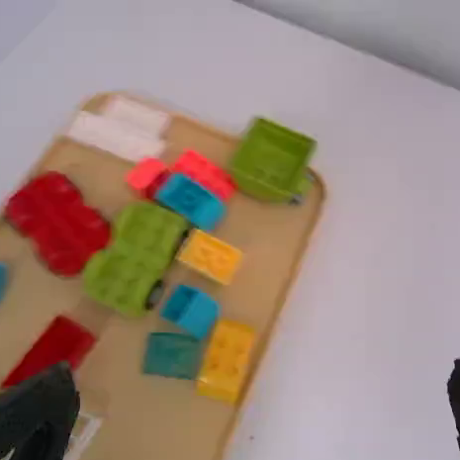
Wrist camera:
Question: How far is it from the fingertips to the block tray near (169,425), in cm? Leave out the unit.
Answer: 24.4

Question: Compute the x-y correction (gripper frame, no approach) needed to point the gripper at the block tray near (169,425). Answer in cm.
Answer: left: 7.3 and down: 18.9

